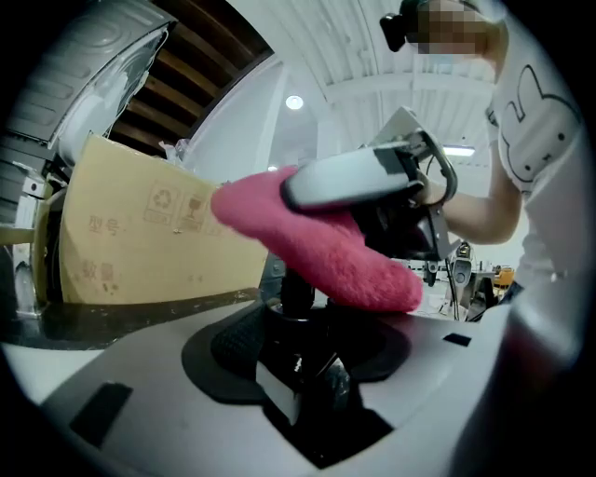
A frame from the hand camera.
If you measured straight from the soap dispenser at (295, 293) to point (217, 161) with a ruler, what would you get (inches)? 47 inches
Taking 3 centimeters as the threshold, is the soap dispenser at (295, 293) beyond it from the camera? yes
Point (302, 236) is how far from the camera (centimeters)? 9 centimeters
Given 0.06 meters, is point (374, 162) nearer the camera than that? no
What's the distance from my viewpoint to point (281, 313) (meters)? 0.07 meters
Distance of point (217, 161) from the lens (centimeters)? 92 centimeters
